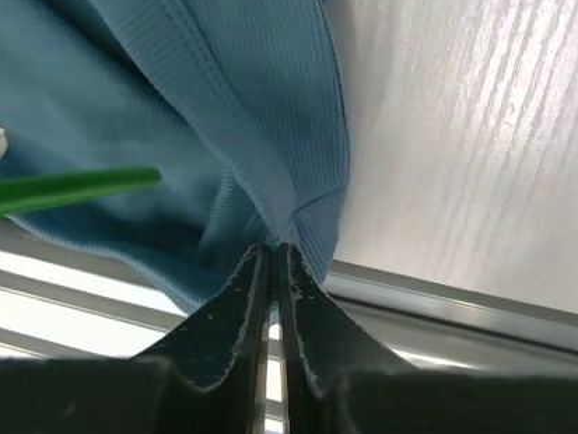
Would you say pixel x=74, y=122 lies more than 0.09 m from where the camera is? yes
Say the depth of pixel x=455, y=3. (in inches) 6.0 in
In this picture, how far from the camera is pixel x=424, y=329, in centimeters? 20.3 cm
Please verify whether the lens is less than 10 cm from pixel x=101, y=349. no
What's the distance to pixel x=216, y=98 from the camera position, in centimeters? 14.4 cm
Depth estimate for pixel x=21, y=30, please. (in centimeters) 14.9 cm
